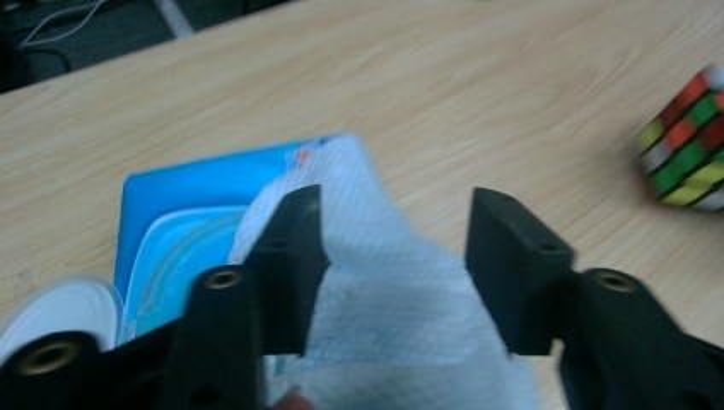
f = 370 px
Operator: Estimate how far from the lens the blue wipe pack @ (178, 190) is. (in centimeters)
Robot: 16.6 cm.
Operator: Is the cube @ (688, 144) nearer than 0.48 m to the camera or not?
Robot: Yep.
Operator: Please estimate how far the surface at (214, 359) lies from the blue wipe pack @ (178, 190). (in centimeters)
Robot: 13.1 cm.
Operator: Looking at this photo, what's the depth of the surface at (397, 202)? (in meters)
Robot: 0.244 m.
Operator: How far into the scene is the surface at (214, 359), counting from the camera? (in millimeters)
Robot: 54 mm.
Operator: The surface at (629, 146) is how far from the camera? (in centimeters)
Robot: 27.3 cm.
